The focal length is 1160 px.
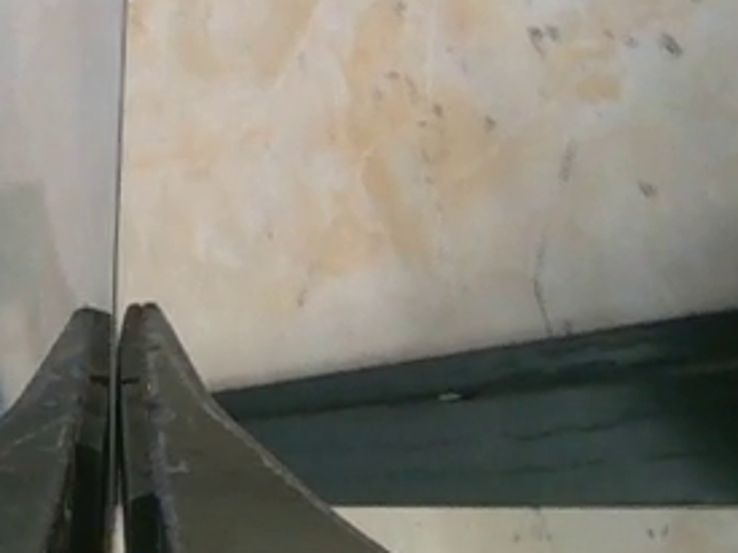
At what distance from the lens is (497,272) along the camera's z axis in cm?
17.9

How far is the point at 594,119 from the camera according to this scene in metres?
0.16

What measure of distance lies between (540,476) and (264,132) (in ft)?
0.27

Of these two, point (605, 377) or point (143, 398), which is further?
point (605, 377)

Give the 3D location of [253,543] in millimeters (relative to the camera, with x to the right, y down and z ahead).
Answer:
(-8, 18, 79)

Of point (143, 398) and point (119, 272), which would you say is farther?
point (119, 272)

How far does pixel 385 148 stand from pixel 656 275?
5.4 centimetres

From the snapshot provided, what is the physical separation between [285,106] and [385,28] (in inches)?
1.21

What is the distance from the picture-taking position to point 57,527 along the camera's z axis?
0.08 meters

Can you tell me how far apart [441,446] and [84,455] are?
10.3cm

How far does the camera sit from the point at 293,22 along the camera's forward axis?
0.21m

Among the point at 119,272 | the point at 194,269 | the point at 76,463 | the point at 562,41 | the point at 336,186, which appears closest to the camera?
the point at 76,463

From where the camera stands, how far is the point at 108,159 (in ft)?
0.89

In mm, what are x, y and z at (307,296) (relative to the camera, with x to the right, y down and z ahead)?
(-12, 4, 216)

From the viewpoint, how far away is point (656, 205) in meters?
0.16

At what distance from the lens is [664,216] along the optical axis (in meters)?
0.16

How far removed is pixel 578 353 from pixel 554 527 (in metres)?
0.03

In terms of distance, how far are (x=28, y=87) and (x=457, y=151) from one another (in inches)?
6.33

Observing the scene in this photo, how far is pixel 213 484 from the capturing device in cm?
9.0

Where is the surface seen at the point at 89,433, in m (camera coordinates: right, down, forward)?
(-0.024, 0.014, 0.101)

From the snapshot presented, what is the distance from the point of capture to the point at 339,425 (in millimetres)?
212

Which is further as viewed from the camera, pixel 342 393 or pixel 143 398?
pixel 342 393

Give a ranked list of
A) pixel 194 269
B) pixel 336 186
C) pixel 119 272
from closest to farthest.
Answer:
pixel 336 186 → pixel 194 269 → pixel 119 272
